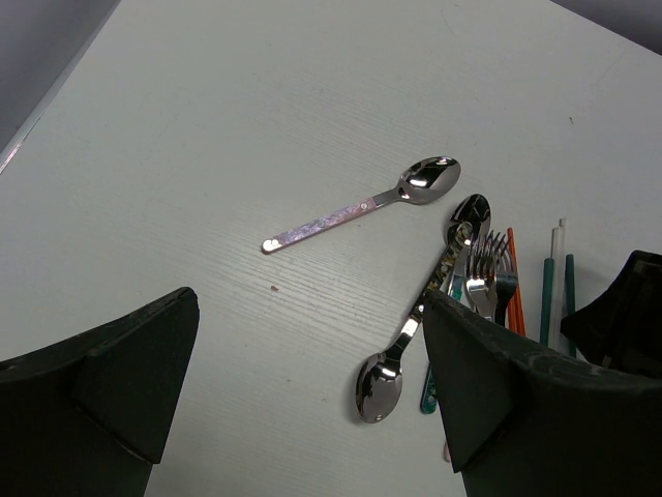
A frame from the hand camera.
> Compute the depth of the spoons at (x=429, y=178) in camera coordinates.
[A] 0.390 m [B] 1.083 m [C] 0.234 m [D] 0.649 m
[A] 0.390 m
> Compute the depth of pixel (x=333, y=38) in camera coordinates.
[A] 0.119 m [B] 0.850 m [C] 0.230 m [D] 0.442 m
[D] 0.442 m
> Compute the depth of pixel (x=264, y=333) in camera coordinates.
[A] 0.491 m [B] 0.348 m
[B] 0.348 m
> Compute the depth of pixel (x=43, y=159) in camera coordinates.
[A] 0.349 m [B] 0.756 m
[A] 0.349 m
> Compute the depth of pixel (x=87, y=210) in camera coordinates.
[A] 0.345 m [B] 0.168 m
[A] 0.345 m
